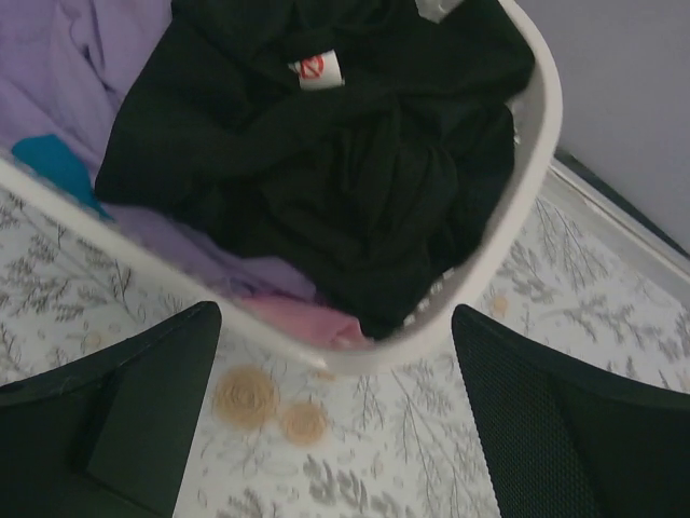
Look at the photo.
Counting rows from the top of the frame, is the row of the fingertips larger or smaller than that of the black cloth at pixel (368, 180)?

Larger.

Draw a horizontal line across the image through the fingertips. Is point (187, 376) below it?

Yes.

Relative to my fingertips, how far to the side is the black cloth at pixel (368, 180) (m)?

Right: 0.015 meters.

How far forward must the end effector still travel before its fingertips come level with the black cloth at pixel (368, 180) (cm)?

6.5 centimeters.

